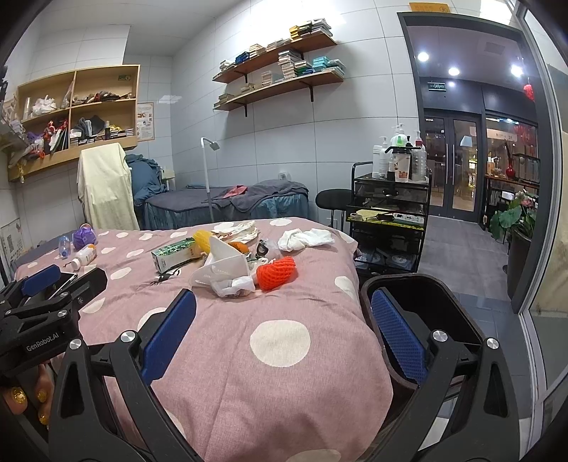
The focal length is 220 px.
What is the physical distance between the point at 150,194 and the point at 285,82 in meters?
1.784

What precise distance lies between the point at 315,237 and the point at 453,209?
13.887ft

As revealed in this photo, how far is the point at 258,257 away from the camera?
0.462 metres

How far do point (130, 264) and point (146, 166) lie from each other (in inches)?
93.79

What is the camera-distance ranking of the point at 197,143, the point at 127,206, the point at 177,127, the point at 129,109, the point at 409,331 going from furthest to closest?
the point at 177,127 → the point at 197,143 → the point at 129,109 → the point at 127,206 → the point at 409,331

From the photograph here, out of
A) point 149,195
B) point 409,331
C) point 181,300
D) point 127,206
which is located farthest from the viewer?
point 149,195

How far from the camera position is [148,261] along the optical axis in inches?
21.03

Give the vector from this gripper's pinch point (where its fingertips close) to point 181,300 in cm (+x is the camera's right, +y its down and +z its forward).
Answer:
(-5.2, -0.2, -3.4)

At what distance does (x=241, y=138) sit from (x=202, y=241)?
168.3 cm

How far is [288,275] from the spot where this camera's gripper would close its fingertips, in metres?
0.271

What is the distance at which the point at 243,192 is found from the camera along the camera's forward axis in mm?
1189

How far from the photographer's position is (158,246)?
2.082 feet

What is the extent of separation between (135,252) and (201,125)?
2067 mm

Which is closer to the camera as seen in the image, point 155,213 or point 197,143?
point 155,213

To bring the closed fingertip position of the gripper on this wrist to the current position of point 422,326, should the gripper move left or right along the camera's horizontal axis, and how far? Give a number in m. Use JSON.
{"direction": "right", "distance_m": 0.058}

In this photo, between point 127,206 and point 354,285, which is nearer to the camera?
point 354,285

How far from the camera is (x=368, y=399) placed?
177mm

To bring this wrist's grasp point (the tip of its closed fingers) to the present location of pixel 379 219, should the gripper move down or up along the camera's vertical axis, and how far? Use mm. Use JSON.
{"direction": "up", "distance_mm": 76}

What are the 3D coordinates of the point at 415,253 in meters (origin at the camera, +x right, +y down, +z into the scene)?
(0.569, 0.101, 0.832)

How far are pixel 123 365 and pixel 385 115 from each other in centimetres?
145.6

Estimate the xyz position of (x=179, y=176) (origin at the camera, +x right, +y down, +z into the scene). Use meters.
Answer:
(-1.509, -0.762, 2.795)

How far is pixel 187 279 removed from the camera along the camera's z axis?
0.403 m

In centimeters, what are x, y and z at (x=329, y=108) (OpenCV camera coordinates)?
(30.5, -83.1, 130.9)

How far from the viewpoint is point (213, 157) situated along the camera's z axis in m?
2.191

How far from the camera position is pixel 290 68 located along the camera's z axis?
1195mm

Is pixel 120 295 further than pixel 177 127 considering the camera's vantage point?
No

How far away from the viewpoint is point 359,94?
115.1 centimetres
